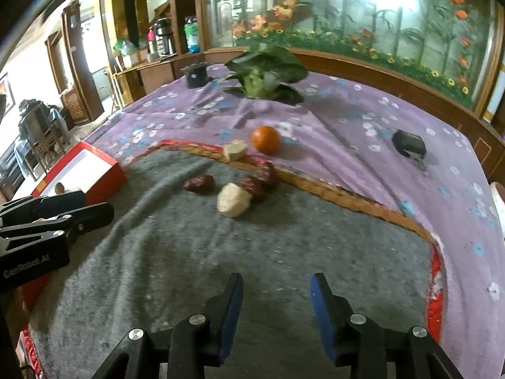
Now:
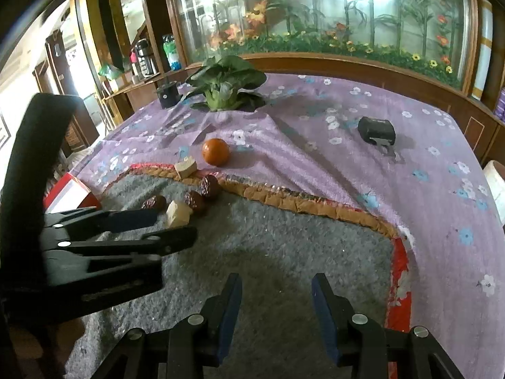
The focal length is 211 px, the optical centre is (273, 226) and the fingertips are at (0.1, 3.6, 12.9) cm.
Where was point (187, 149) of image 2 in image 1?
[230, 132]
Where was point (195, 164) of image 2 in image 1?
[246, 148]
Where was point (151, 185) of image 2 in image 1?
[192, 163]
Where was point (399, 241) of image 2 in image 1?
[434, 246]
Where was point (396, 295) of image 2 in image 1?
[433, 291]
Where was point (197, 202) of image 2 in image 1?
[257, 188]
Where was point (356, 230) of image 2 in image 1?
[404, 233]
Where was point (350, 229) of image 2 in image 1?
[399, 231]
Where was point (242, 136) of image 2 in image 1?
[289, 128]
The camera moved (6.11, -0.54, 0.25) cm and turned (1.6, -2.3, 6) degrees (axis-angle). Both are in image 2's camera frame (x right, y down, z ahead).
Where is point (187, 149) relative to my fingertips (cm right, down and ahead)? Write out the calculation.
Match in image 1: (230, 132)
Lens distortion: too large to triangulate
Estimated depth ≈ 26.8 cm
Right of the camera ≈ -12.3 cm
Down from the camera ≈ -10.9 cm
Offset = (right, down, depth) − fingertips = (-12.3, -10.9, 26.8) − (0.1, 3.6, 12.9) = (-12.4, -14.5, 13.9) cm
Would the fingertips close on that exact spot? no
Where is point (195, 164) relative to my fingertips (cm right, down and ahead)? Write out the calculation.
Match in image 1: (246, 148)
Lens distortion: too large to triangulate
Estimated depth ≈ 22.4 cm
Right of the camera ≈ -9.1 cm
Down from the camera ≈ -7.2 cm
Offset = (right, down, depth) − fingertips = (-9.1, -7.2, 22.4) − (0.1, 3.6, 12.9) = (-9.2, -10.8, 9.5) cm
Would the fingertips close on that exact spot? no
